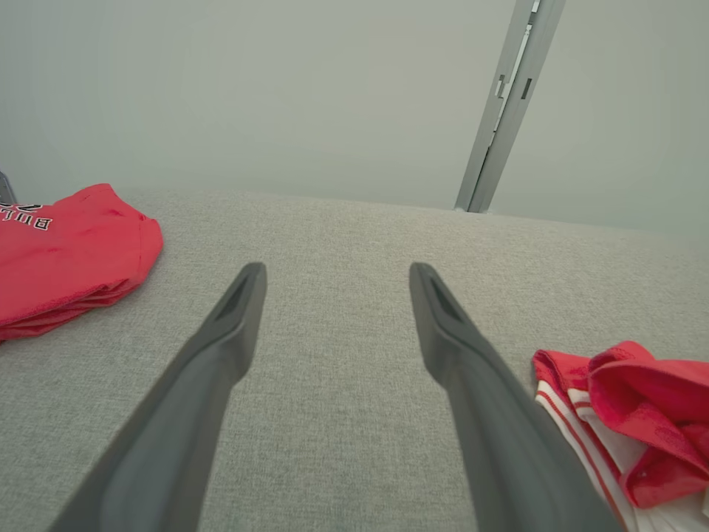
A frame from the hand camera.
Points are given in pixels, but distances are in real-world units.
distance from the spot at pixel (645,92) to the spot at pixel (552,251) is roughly 50.8 centimeters
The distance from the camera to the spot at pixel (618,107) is 67.2 centimeters.
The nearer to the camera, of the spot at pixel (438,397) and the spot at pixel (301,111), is the spot at pixel (438,397).
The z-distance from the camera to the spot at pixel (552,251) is 39.0 centimeters.
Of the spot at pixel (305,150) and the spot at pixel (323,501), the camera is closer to the spot at pixel (323,501).
